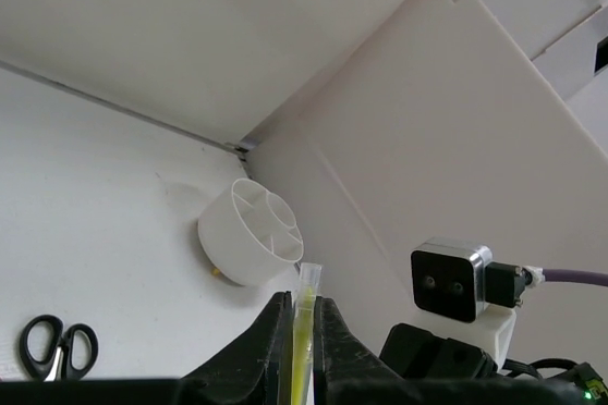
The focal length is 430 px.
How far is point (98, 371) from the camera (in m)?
0.391
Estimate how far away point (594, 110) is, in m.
1.720
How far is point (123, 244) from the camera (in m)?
0.503
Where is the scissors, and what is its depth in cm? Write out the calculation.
Pixel: (57, 366)
Edge pixels: (19, 347), (97, 347)
Size in the image = 97 − 19 = 78 px
Physical size ≈ 6.3 cm
Distance = focal length × physical size / size in the image = 430 × 6.3 / 78 = 34.7 cm
